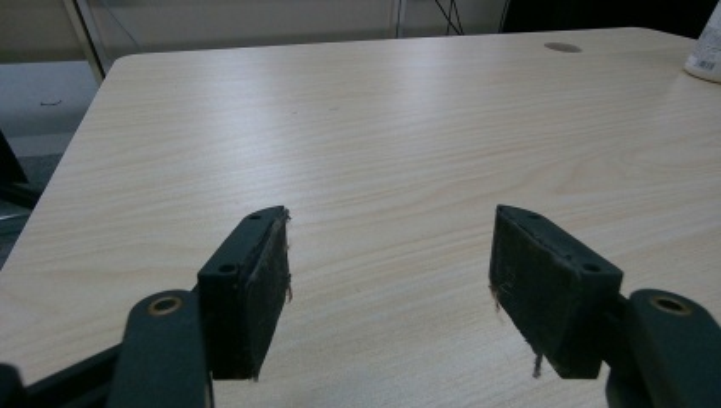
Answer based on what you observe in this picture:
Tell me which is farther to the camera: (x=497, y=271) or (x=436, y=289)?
(x=436, y=289)

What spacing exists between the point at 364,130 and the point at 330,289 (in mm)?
158

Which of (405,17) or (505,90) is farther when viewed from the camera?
(405,17)

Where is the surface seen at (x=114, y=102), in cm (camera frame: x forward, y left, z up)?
(30.2, 20.2, 8.3)

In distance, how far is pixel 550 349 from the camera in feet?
0.245

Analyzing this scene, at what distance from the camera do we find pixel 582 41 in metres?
0.587

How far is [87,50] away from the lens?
118.3cm

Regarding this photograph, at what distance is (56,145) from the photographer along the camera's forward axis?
134.9cm

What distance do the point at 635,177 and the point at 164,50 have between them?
1410 millimetres

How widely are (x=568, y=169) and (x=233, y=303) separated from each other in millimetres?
260

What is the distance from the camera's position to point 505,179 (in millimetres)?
242

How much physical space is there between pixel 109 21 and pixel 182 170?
4.220 feet

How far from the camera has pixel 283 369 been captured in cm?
13.2

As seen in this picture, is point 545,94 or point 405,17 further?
point 405,17

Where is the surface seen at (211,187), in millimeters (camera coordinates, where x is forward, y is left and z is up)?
(215, 86, 9)

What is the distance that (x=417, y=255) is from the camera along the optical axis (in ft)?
0.594

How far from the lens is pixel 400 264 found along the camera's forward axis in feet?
0.578

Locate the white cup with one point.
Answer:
(704, 51)
